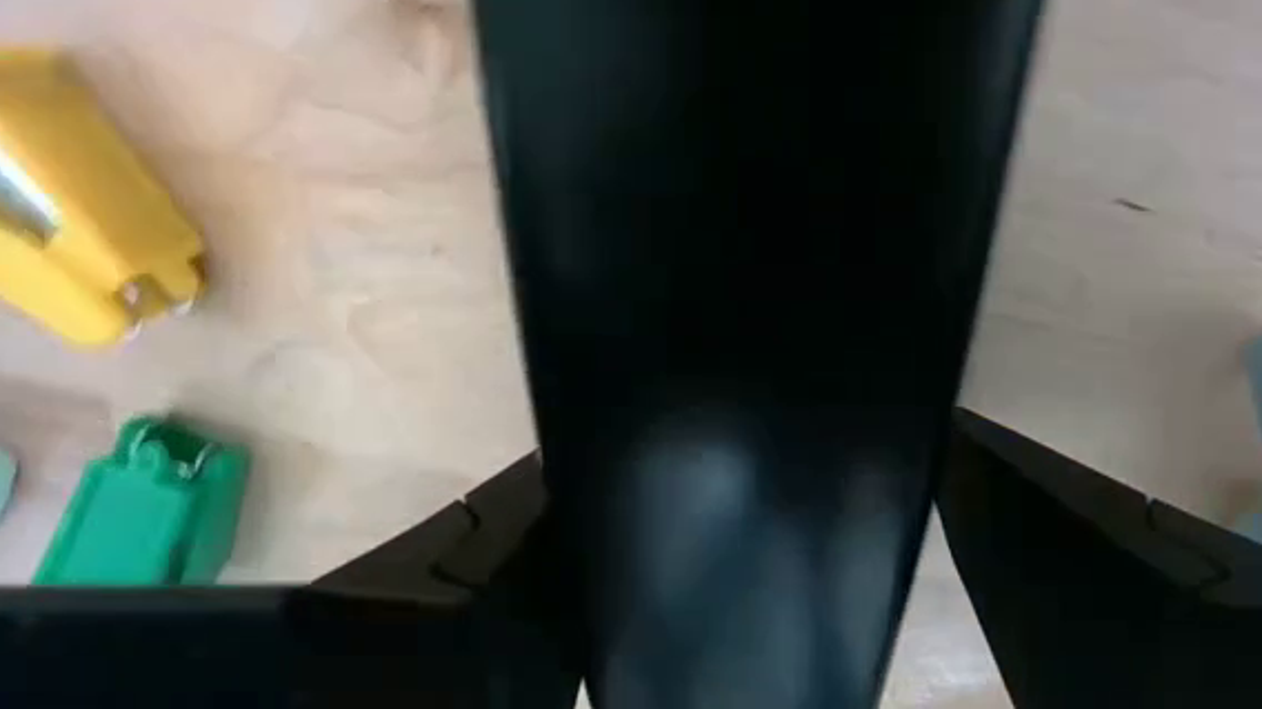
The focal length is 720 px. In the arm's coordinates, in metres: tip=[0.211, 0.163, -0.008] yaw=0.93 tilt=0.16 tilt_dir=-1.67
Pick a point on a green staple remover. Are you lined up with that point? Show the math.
Green staple remover: pixel (145, 507)
Where the gripper would land: (774, 437)
Error right in the picture ≈ -0.094 m
Error up in the picture ≈ -0.010 m
Picture right, in the arm's axes = (cos(yaw), sin(yaw)) = (cos(0.93), sin(0.93)) = (0.598, 0.802)
Picture up, in the arm's axes = (-sin(yaw), cos(yaw)) = (-0.802, 0.598)
Move = error right × picture right + error up × picture up = -0.094 × (0.598, 0.802) + (-0.010) × (-0.802, 0.598) = (-0.048, -0.081) m
Goal = tip + move = (0.211, 0.163) + (-0.048, -0.081) = (0.163, 0.082) m
Length of the move = √((-0.048)² + (-0.081)²) = 0.094 m
Lined up (within 0.02 m)? 0.094 ≥ 0.02, so no
